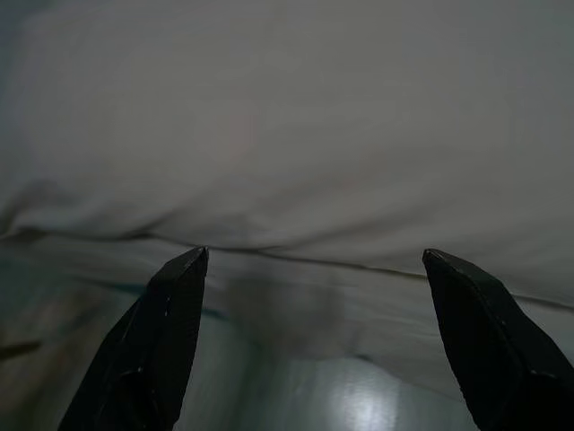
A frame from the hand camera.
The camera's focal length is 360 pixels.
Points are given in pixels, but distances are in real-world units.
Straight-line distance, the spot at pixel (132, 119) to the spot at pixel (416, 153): 19.8 centimetres.
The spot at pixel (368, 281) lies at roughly 30.0 centimetres from the camera.
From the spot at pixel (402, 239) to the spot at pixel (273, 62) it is 15.1 centimetres.
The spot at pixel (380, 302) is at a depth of 30.6 centimetres.
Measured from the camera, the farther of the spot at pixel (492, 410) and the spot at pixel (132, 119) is the spot at pixel (132, 119).
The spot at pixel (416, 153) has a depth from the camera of 22.6 centimetres.
